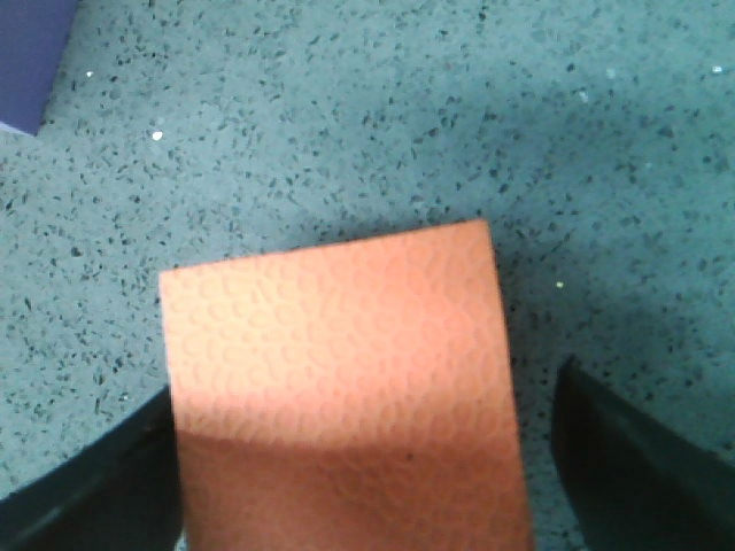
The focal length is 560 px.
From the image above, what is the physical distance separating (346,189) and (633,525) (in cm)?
10.7

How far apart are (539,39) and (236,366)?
124mm

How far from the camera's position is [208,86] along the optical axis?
0.172 m

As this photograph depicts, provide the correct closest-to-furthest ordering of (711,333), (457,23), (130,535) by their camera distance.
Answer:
(130,535)
(711,333)
(457,23)

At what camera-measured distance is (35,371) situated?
0.555 feet

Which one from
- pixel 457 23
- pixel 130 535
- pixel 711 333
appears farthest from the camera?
pixel 457 23

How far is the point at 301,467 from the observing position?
0.094 m

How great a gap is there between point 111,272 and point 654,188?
154mm

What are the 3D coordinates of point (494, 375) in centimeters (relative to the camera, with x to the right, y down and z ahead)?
(2.1, 1.8, 9.1)

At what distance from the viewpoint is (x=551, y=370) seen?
0.485 ft

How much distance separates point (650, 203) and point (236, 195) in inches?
4.50

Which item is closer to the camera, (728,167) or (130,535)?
(130,535)

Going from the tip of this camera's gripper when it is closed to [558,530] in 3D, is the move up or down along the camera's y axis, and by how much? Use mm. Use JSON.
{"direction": "down", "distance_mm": 35}

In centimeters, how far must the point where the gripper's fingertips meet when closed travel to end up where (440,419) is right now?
2.7

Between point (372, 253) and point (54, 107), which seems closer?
point (372, 253)

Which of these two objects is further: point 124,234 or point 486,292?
point 124,234

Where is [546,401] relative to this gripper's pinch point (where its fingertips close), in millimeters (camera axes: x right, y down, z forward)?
(44, 4, 31)

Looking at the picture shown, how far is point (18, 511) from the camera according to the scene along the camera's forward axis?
0.235 ft

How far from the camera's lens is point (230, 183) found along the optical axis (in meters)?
0.168

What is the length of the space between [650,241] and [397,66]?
0.277ft

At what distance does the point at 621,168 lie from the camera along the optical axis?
152 mm

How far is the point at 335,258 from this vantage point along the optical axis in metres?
0.098

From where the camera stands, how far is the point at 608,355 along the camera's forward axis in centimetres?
14.6

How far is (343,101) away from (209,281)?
85mm

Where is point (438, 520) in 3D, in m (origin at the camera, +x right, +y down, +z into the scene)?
(0.012, 0.041, 0.090)

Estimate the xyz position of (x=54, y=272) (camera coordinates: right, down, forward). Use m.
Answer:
(-0.093, 0.003, 0.172)

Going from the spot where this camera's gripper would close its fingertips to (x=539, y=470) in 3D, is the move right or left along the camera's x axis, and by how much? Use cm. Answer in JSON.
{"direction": "right", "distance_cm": 4.2}
